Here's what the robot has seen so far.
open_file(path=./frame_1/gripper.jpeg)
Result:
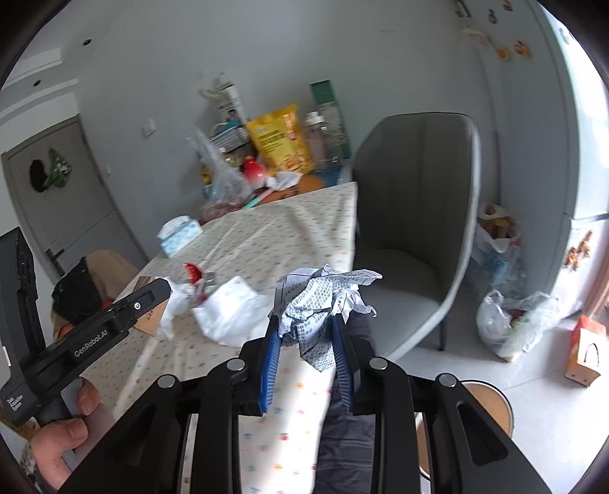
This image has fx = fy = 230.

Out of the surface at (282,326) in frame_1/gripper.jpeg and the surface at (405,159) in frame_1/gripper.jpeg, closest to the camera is the surface at (282,326) in frame_1/gripper.jpeg.
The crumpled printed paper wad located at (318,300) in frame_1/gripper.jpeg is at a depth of 4.3 inches.
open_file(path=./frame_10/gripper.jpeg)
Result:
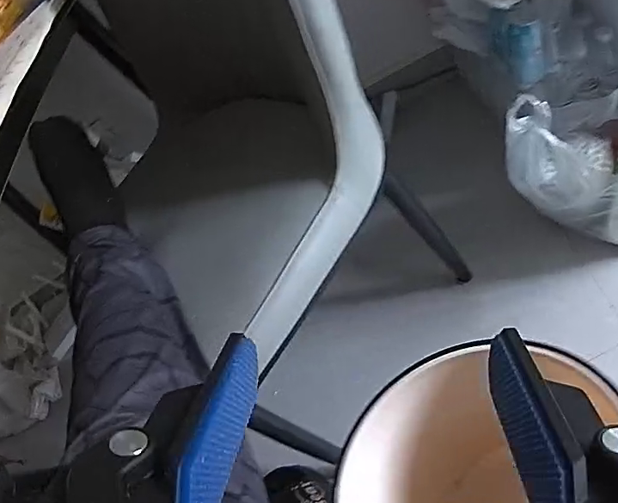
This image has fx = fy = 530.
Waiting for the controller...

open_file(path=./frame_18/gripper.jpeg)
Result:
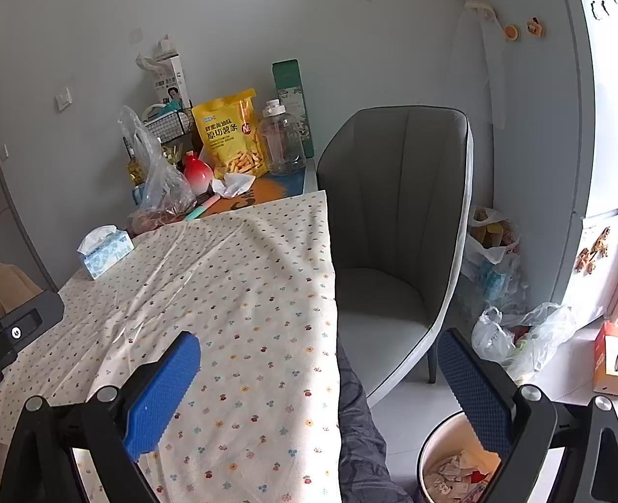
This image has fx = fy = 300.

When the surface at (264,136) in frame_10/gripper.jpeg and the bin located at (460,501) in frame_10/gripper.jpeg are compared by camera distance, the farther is the surface at (264,136) in frame_10/gripper.jpeg.
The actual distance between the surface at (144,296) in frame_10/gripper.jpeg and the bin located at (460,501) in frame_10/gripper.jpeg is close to 15.8 inches.
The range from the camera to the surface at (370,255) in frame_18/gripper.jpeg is 34.3 inches.
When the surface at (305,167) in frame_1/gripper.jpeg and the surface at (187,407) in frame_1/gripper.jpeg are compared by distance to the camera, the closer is the surface at (187,407) in frame_1/gripper.jpeg.
